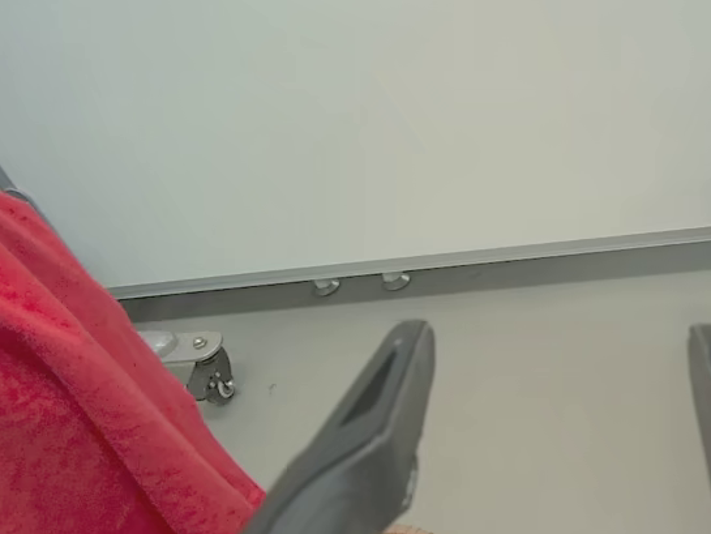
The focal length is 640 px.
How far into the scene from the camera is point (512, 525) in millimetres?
559

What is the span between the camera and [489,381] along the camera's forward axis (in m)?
0.71

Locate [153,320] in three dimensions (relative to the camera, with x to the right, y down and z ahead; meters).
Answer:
(-0.281, 0.079, 1.031)

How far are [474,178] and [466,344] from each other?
0.658ft

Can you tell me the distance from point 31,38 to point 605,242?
2.129 ft

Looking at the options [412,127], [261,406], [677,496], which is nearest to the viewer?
[677,496]

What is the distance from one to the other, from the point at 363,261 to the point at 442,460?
11.41 inches

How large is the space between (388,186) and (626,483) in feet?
1.37

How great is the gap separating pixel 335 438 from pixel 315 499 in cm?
1.1

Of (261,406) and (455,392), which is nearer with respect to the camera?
(455,392)

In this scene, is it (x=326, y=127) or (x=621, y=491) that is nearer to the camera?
(x=621, y=491)

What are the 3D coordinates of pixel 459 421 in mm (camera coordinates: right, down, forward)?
(110, 166, 679)

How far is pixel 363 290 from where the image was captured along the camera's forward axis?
0.93 metres

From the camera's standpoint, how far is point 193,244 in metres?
0.89

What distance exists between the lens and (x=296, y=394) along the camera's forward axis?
80.0cm

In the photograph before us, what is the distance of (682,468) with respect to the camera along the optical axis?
1.751ft

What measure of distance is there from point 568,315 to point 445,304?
16.8cm

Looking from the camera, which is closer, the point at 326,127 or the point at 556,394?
the point at 556,394

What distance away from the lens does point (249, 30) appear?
0.69 m

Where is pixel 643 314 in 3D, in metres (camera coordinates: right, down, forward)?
(0.337, 0.056, 0.703)

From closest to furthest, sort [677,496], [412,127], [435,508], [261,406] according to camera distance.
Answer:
[677,496]
[435,508]
[412,127]
[261,406]

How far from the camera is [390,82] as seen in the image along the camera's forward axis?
0.68m

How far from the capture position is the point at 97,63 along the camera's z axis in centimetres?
75.8
